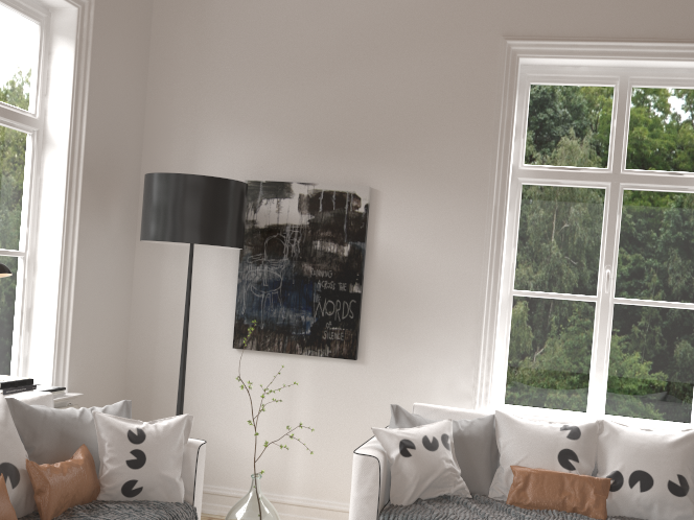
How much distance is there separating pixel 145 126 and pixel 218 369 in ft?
4.60

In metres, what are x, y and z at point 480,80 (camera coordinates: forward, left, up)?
(4.76, -0.68, 0.91)

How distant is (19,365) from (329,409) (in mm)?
1572

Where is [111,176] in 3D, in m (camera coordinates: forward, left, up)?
(4.83, 1.22, 0.43)

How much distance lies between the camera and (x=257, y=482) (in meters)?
4.29

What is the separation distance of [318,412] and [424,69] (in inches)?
73.9

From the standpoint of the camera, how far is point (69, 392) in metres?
4.54

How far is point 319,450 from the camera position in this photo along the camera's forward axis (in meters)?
4.87

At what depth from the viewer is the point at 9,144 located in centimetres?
430

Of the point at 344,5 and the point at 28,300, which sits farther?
the point at 344,5

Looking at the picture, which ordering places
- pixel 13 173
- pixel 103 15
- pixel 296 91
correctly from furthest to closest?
pixel 296 91
pixel 103 15
pixel 13 173

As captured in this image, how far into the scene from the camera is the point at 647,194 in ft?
15.6

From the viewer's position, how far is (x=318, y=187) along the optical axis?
16.1 feet

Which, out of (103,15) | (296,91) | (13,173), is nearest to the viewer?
(13,173)

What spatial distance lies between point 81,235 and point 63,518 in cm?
179

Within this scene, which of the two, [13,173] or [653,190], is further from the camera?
[653,190]

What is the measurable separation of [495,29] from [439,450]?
220 cm

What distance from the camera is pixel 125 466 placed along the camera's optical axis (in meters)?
3.40

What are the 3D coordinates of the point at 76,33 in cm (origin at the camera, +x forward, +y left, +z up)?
(448, 129, 108)

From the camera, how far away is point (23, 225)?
14.6ft

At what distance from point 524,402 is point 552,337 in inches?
14.6

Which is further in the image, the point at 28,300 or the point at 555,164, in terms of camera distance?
the point at 555,164

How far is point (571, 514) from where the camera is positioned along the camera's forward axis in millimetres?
3716
